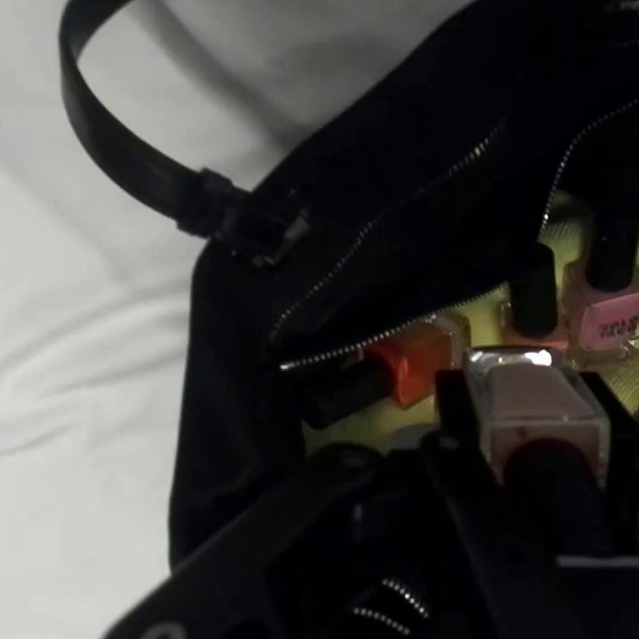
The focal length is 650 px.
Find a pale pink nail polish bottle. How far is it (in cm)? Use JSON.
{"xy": [606, 294], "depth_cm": 25.5}
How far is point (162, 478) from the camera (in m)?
0.353
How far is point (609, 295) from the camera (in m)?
0.255
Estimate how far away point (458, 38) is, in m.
0.182
